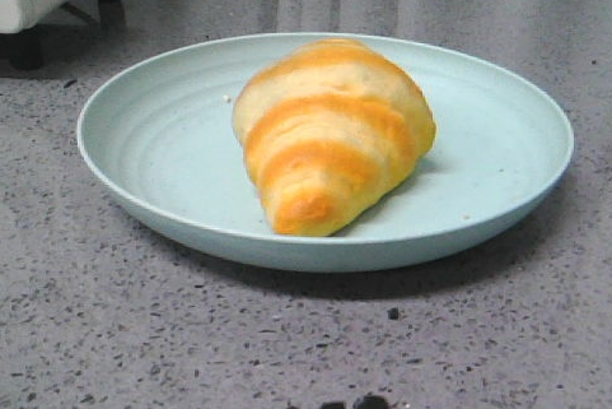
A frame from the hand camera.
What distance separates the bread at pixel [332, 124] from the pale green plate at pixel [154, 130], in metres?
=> 0.101 metres or so.
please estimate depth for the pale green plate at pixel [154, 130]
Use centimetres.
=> About 28.5 centimetres from the camera.
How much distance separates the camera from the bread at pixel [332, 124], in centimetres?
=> Roughly 22.9 centimetres from the viewpoint.
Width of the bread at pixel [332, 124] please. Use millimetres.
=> That'd be about 75 millimetres.
